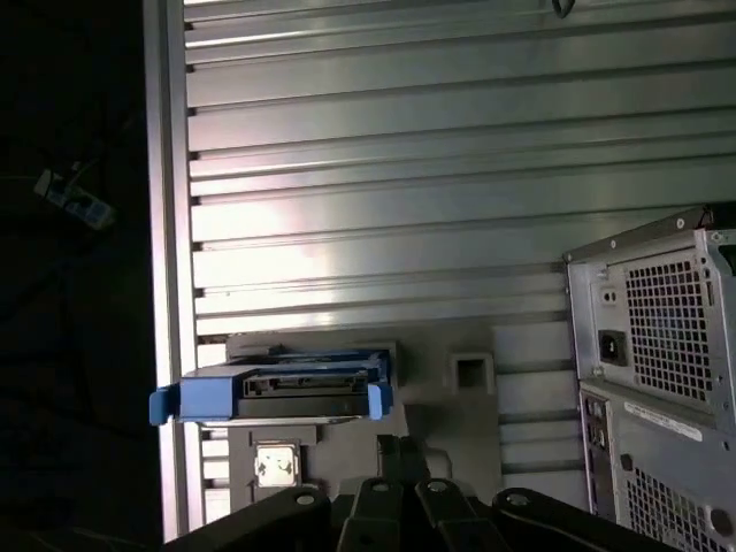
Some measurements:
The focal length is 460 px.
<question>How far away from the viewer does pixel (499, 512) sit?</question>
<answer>0.103 meters</answer>
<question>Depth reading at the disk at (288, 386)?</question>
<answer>0.223 meters</answer>
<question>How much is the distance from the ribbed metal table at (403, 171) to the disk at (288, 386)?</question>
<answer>0.228 meters</answer>
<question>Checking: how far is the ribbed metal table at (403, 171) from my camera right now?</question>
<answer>0.385 meters</answer>
